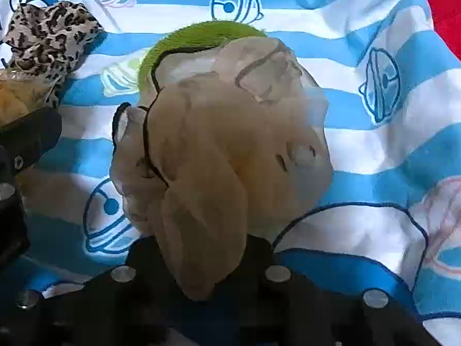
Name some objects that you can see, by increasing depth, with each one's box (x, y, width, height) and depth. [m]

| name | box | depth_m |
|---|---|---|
| green fuzzy round object | [138, 20, 128, 64] | 0.170 |
| leopard print scrunchie | [4, 1, 99, 105] | 0.174 |

